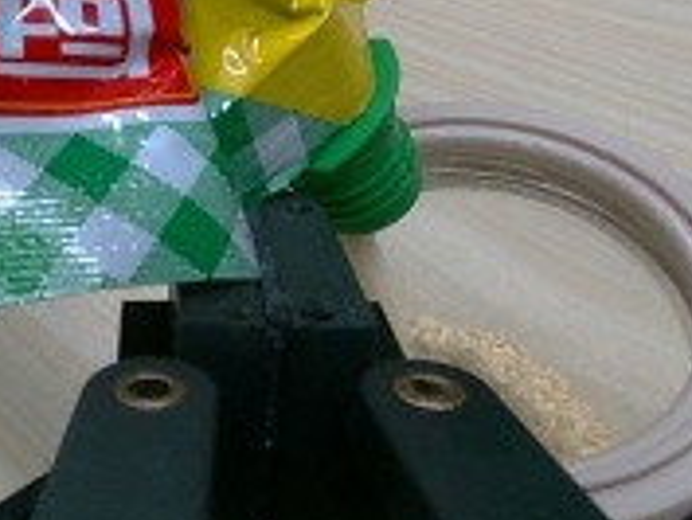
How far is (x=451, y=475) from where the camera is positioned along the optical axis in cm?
6.6

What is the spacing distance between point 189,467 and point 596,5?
1.056ft

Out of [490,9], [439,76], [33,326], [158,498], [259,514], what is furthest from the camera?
[490,9]

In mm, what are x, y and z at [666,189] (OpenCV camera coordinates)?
(48, -11, 142)

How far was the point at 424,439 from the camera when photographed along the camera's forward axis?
7.0cm

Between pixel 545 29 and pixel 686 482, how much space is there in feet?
0.83

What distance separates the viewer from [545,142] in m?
0.15

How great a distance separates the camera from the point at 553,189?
0.15m

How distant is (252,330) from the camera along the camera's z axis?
80 mm

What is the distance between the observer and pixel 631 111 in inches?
11.91

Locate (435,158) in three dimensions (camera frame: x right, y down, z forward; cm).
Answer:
(1.5, -1.9, 15.9)

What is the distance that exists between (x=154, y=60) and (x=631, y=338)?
0.621 ft

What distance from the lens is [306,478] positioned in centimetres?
8.4

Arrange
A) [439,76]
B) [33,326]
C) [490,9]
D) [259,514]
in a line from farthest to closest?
[490,9]
[439,76]
[33,326]
[259,514]

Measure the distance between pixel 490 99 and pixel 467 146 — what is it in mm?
159

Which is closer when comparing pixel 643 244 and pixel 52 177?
pixel 52 177

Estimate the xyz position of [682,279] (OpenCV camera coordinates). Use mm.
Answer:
(48, 2, 138)

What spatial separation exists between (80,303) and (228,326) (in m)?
0.18

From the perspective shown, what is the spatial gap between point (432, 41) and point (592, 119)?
2.67 inches

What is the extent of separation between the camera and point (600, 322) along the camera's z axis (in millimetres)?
245

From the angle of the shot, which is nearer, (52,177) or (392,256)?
(52,177)

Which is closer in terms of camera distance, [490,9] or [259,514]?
[259,514]

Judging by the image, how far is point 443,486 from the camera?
0.06 meters
